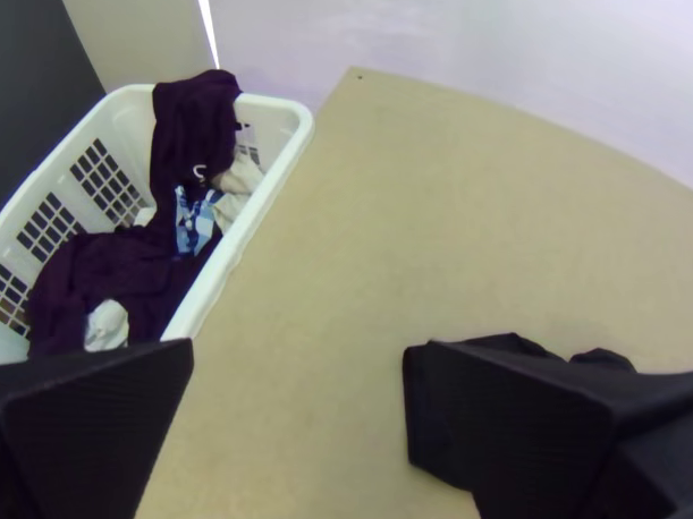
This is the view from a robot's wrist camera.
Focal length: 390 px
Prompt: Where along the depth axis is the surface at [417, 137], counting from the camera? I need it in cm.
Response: 46.2 cm

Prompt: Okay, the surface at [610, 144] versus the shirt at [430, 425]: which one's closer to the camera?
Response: The shirt at [430, 425]

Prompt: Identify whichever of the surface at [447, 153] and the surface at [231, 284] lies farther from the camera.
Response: The surface at [447, 153]

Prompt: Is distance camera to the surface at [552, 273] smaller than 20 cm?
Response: No

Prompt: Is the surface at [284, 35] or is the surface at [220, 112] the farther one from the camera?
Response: The surface at [284, 35]

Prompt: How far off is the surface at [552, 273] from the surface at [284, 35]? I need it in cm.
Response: 63.9 cm

